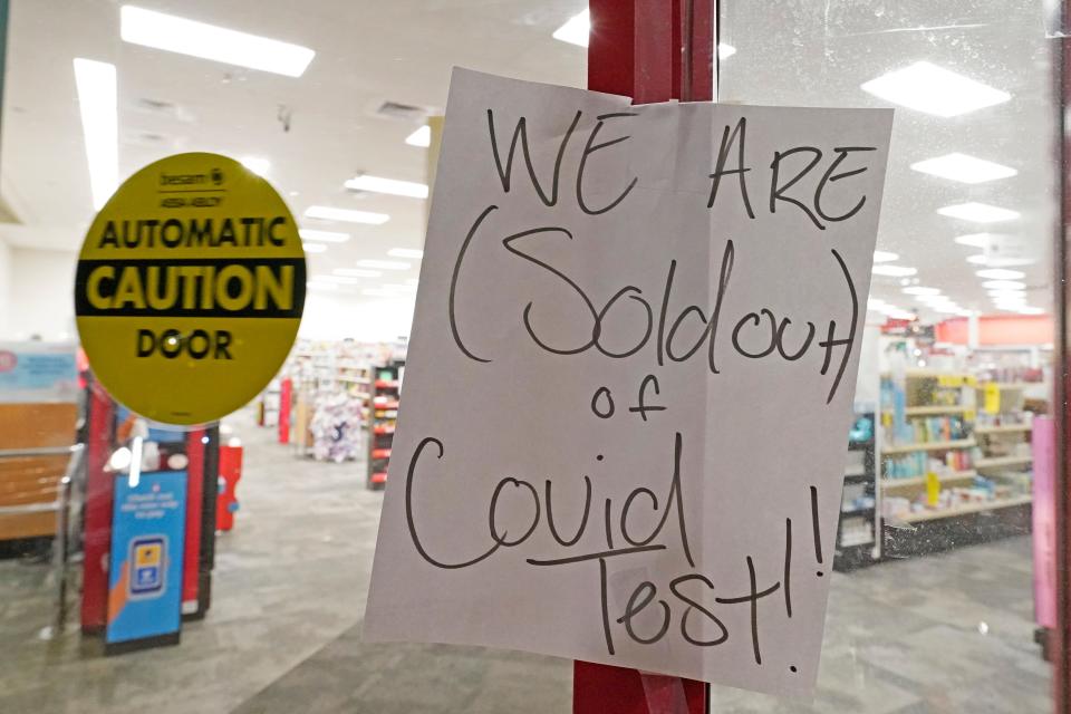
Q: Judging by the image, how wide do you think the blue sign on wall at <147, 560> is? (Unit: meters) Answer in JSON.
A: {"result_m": 0.38}
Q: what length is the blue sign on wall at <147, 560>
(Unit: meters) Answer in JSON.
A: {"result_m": 0.97}
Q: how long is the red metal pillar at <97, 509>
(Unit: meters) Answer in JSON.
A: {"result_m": 1.30}
